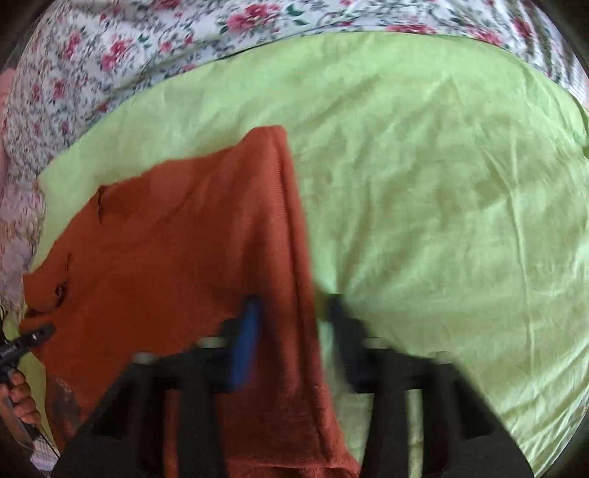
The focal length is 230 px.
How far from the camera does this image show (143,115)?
0.687ft

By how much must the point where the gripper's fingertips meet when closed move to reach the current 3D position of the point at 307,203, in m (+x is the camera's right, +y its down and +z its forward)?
(0.008, -0.062, 0.014)

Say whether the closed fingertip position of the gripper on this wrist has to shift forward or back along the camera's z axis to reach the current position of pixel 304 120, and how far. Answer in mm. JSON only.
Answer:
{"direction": "forward", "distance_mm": 43}

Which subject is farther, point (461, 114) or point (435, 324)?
point (461, 114)

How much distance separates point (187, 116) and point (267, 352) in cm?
24.2

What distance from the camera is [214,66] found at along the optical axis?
0.587ft

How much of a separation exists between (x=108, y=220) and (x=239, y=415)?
26.3cm

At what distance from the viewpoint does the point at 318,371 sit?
0.095m

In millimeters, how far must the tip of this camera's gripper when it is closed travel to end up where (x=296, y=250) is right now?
33

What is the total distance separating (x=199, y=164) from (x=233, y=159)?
0.175ft

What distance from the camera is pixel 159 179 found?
183 mm

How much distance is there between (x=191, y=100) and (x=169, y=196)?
0.379ft

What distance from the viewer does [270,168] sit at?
0.136 metres

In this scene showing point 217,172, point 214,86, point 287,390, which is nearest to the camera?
point 287,390

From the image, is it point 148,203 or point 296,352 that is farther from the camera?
point 148,203

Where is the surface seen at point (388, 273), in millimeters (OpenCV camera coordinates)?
(50, 16, 111)

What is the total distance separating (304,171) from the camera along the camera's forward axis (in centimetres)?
15.5

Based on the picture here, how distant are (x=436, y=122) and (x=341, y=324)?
174 millimetres

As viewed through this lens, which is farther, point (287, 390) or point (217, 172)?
point (217, 172)

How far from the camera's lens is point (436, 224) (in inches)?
4.44

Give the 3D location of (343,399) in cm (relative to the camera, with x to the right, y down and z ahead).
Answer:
(2.6, 8.0, 9.4)

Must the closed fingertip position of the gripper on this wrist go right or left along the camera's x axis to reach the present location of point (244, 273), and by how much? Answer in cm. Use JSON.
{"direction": "left", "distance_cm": 2.8}

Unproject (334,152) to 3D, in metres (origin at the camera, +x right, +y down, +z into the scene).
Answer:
(0.030, -0.066, 0.154)

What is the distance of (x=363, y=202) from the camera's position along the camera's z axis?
133mm

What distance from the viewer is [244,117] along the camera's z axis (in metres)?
0.191

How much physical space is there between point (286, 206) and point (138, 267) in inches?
5.28

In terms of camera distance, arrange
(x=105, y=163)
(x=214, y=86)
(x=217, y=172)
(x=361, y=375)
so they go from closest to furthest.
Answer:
(x=361, y=375)
(x=217, y=172)
(x=214, y=86)
(x=105, y=163)
